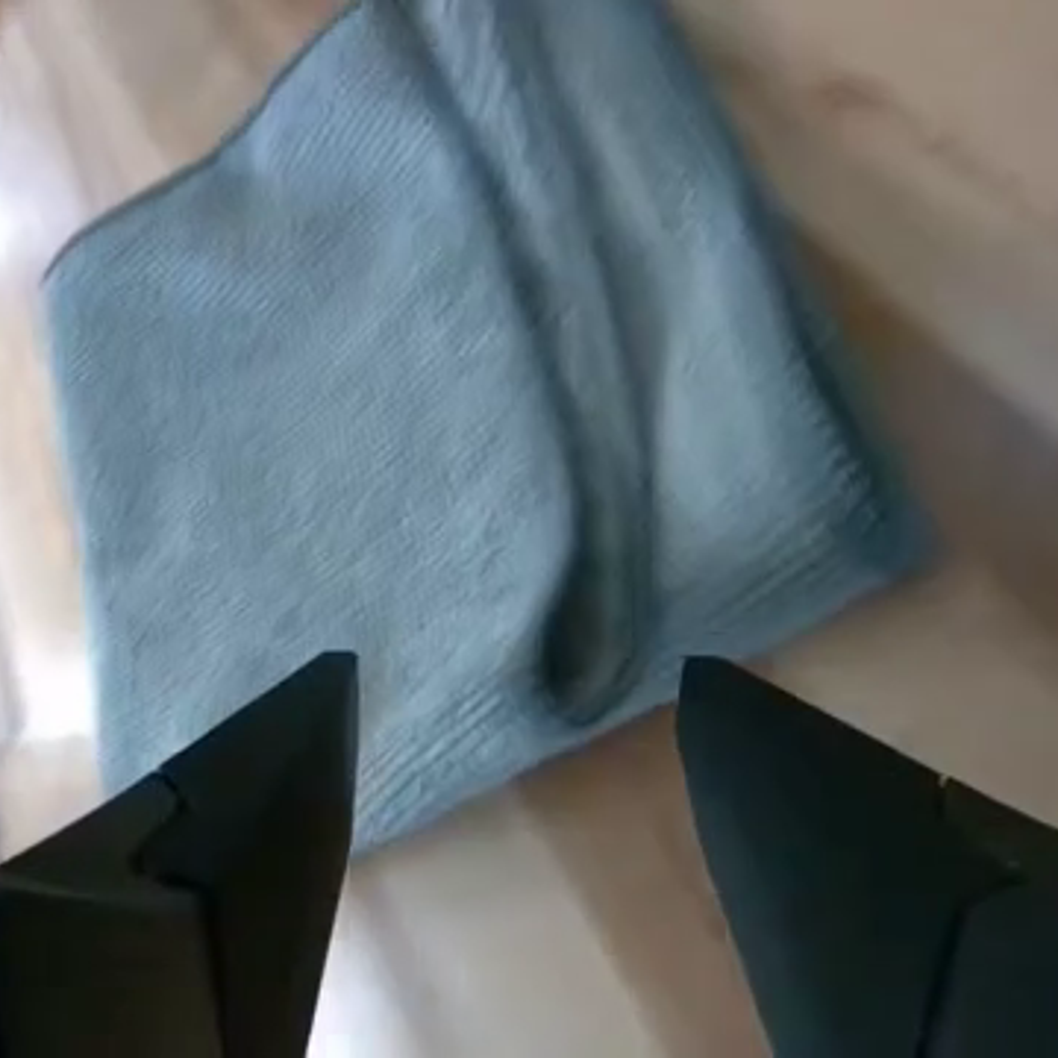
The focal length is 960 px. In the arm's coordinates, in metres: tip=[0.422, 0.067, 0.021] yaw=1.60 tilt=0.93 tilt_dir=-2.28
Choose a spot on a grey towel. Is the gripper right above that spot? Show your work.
Grey towel: at (465, 177)
Where the gripper would land: (680, 711)
Offset right in the image ~ -0.031 m
Offset up in the image ~ 0.093 m
Image right, in the arm's axes = (cos(yaw), sin(yaw)) = (cos(1.60), sin(1.60)) = (-0.029, 1.000)
Image up, in the arm's axes = (-sin(yaw), cos(yaw)) = (-1.000, -0.029)
Move = offset right * image right + offset up * image up = -0.031 * (-0.029, 1.000) + 0.093 * (-1.000, -0.029) = (-0.092, -0.034) m
Target = tip + move = (0.422, 0.067) + (-0.092, -0.034) = (0.330, 0.033) m
Distance to move = sqrt((-0.092)**2 + (-0.034)**2) = 0.098 m
Lined up (within 0.02 m)? 0.098 >= 0.02, so no
